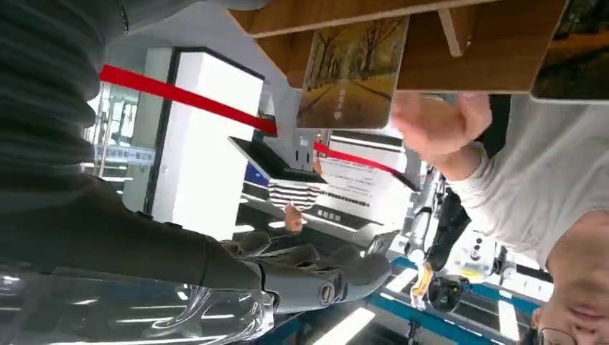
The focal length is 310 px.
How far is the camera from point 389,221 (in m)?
7.358

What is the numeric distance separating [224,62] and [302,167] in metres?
2.633

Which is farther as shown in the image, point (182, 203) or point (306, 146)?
point (182, 203)

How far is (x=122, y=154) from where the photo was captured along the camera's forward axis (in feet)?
10.767

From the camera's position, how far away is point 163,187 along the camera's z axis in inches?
135.95

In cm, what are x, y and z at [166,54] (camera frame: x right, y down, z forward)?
(-156.7, -135.8, 349.8)

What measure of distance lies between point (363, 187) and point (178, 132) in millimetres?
5141

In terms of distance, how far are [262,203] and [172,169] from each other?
192.71 inches

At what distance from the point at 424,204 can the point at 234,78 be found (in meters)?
2.789

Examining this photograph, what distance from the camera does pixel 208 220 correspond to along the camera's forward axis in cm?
371.8

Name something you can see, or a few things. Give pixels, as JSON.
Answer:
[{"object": "card", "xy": [353, 69]}]

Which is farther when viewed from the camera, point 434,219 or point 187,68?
point 187,68

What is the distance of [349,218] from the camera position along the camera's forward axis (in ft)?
25.393

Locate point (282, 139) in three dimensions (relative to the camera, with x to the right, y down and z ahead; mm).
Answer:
(-98, -159, 1387)

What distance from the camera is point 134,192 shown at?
3569mm

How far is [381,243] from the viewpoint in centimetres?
535.5

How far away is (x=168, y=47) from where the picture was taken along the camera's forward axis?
3.481 metres

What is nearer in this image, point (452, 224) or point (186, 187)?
point (452, 224)
